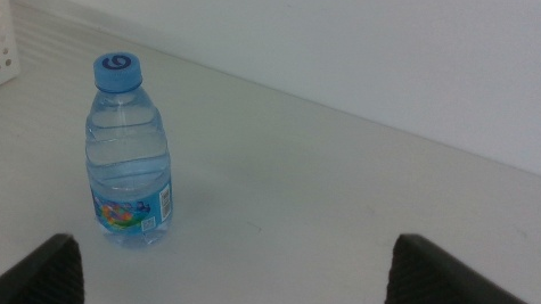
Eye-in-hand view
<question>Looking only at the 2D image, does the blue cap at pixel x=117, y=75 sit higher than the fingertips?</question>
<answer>yes</answer>
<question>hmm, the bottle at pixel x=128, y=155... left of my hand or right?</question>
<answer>left</answer>
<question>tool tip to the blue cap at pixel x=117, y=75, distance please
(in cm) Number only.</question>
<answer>23.8</answer>
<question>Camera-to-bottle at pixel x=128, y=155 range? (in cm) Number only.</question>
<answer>36.7</answer>
